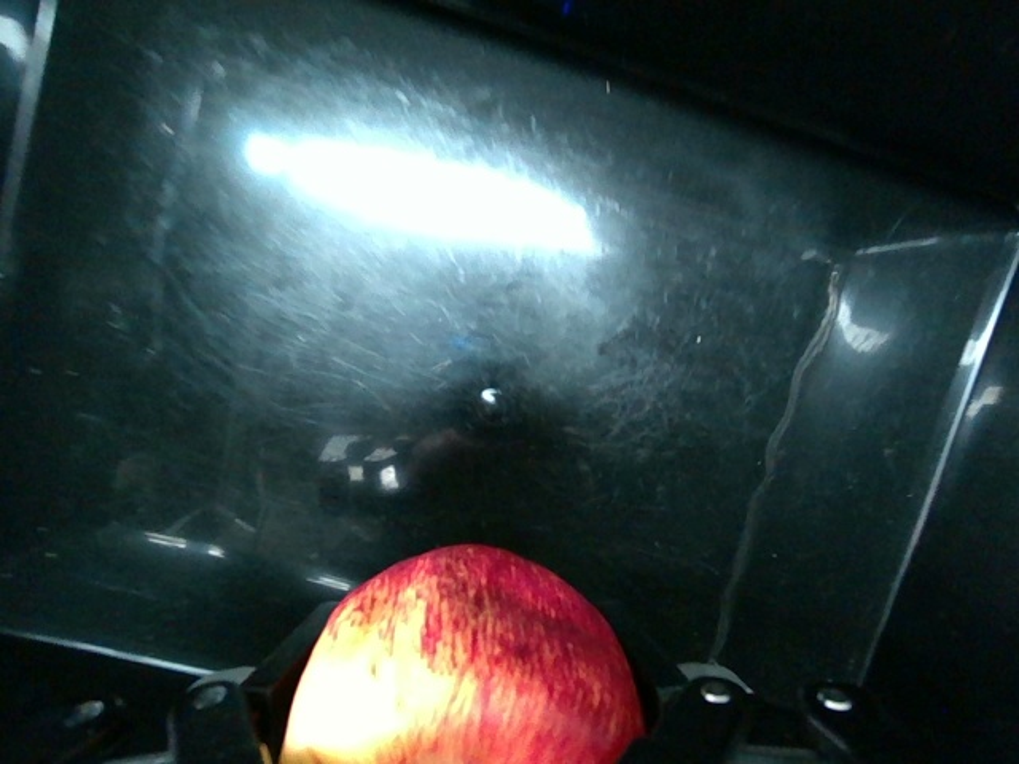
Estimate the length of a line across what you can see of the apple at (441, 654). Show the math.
True size ≈ 5.8 cm
Edge pixels: (312, 654), (623, 654)
Apparent size = 623 - 312 = 311 px
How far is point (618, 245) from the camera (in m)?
0.19
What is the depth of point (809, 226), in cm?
19.0
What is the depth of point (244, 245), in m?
0.18
